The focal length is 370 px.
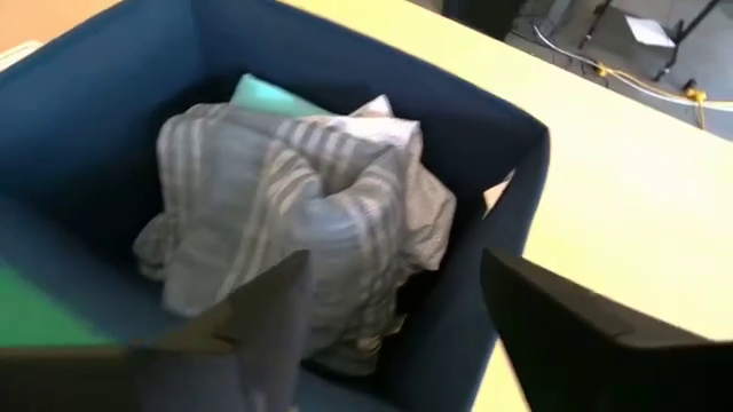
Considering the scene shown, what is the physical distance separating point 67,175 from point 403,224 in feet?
1.021

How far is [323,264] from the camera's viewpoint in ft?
1.006

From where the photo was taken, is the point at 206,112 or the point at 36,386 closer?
the point at 36,386

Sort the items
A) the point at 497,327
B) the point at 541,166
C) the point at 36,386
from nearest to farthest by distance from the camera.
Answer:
1. the point at 36,386
2. the point at 497,327
3. the point at 541,166

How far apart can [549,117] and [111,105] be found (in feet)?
1.908

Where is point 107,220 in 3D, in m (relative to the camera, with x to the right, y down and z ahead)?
(-0.274, 0.014, 0.388)

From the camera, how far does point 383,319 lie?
0.353m

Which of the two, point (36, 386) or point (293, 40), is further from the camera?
point (293, 40)

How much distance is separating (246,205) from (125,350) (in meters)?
0.324

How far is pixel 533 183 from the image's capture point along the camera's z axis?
27.9 centimetres

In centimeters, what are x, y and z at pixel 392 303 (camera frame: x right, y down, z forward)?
(2.4, 9.2, 35.4)

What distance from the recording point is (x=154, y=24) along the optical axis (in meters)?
0.361

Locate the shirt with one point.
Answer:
[297,218]

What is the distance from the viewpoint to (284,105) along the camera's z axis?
1.250 feet

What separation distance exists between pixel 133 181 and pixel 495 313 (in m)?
0.420

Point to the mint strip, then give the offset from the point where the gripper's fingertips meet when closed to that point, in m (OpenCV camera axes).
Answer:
(275, 97), offset (-0.105, -0.132, 0.274)

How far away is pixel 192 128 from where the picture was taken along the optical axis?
1.175 feet

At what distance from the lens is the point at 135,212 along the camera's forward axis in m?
0.415

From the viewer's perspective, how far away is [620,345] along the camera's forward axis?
5.9 cm
